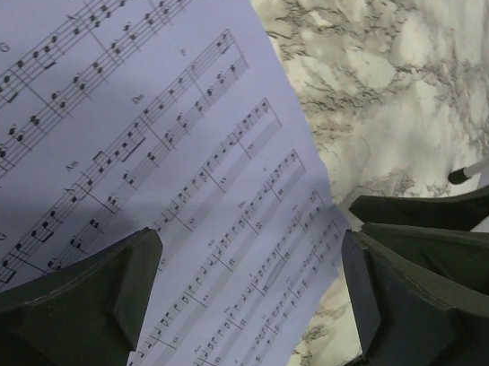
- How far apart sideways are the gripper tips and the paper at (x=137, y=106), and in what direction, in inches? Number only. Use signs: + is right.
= -1.8
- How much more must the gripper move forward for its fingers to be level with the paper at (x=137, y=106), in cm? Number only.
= 4.0
